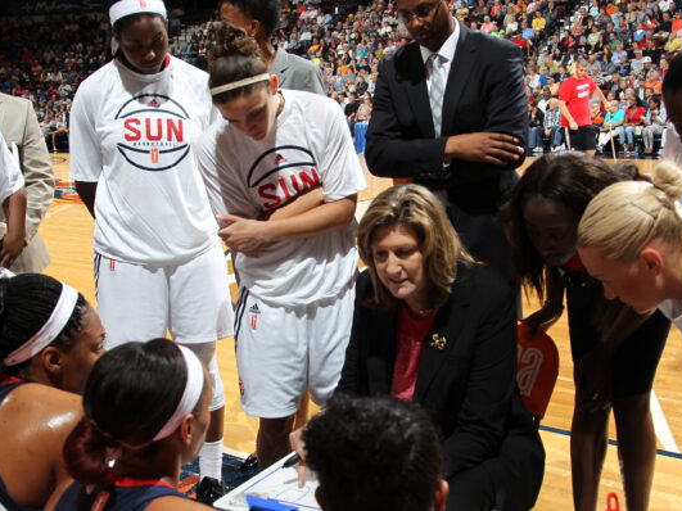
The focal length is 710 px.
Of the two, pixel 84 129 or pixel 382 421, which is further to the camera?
pixel 84 129

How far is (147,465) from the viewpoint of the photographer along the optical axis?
5.28 feet

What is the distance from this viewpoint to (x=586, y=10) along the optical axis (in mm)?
17510

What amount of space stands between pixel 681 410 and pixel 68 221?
8563 mm

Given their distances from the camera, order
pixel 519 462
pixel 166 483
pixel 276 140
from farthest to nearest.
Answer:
pixel 276 140, pixel 519 462, pixel 166 483

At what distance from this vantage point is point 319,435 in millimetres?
1314

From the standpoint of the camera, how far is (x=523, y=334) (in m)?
2.55

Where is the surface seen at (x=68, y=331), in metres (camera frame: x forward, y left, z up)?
(1.99, 0.76, -0.21)

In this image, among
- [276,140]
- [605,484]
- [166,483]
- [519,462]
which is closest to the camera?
[166,483]

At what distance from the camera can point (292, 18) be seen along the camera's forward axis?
25.9 meters

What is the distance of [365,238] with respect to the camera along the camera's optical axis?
227cm

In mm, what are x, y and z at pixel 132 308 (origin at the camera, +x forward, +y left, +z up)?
(2977, 868, -222)

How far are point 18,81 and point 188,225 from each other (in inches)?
1123

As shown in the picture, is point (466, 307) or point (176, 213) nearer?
point (466, 307)

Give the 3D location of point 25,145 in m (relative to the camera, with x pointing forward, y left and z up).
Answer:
(3.64, 1.61, 0.56)

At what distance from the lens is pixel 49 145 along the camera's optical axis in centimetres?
2271

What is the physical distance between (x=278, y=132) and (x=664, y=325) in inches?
59.0

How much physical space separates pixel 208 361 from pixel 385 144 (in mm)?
1250

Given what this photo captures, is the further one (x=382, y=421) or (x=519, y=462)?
(x=519, y=462)

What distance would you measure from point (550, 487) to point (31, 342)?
2259 millimetres

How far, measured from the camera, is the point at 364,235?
227cm

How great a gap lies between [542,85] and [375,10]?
8.65m

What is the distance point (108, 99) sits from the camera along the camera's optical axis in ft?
9.67
